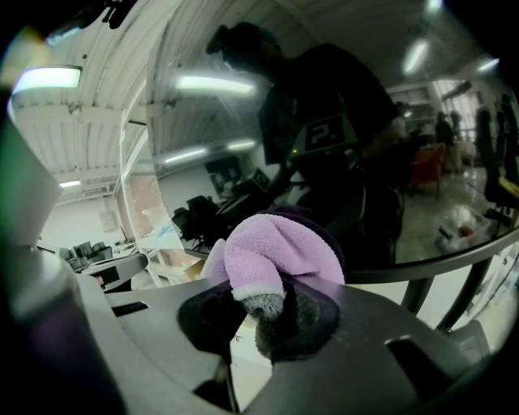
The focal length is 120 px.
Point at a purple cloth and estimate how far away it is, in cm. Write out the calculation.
Position in the image: (268, 246)
Endpoints: (268, 214), (274, 294)
Size in the image = √((274 − 268)² + (294 − 214)²) = 80 px
True size ≈ 5.5 cm
Depth = focal length × true size ÷ size in the image = 120 × 5.5 ÷ 80 = 8.2 cm
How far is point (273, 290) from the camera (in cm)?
6.7
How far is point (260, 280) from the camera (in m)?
0.070
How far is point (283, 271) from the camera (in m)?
0.083
